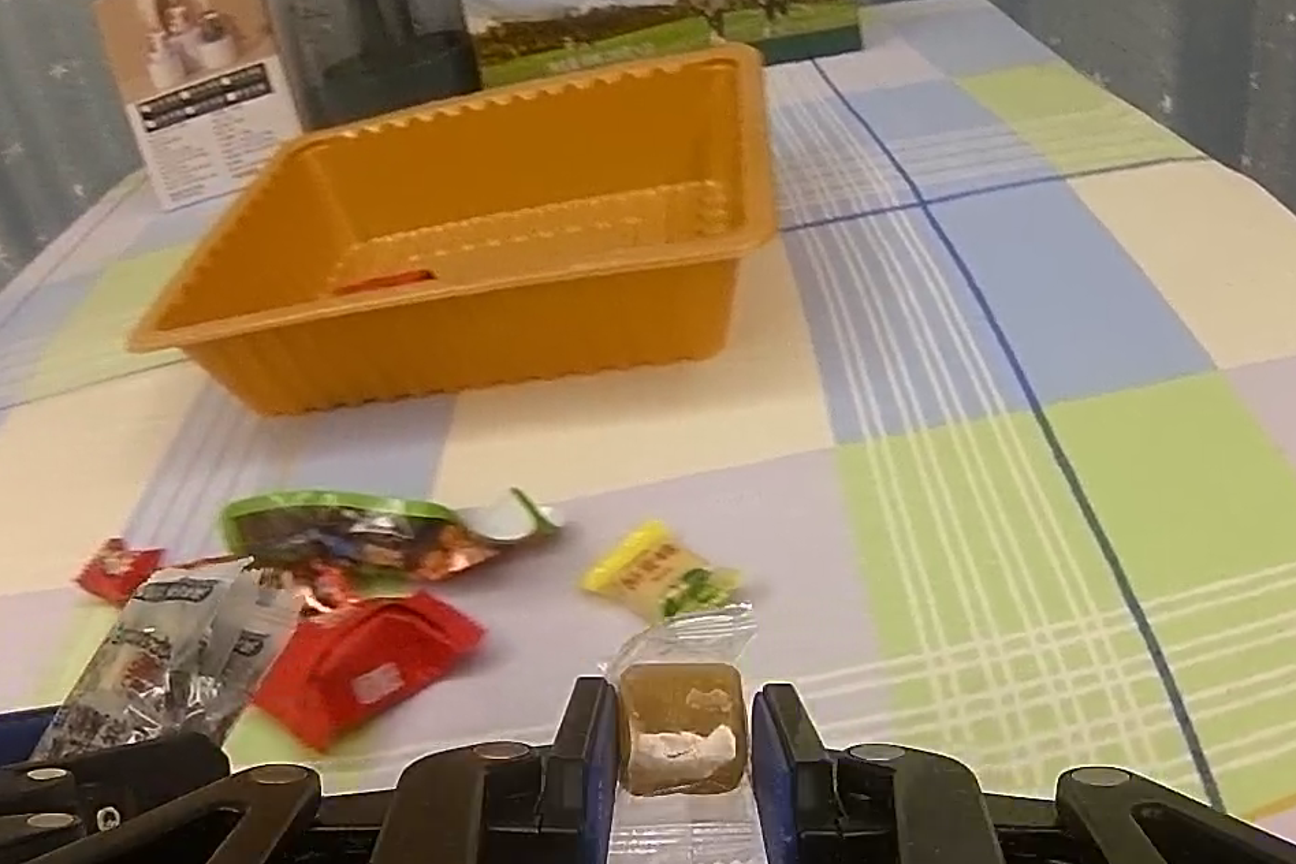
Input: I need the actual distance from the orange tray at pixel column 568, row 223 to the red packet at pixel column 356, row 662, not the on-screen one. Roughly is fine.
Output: 31 centimetres
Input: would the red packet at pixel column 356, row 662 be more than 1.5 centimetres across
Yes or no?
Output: yes
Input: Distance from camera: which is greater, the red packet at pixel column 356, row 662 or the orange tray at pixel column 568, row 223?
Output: the orange tray
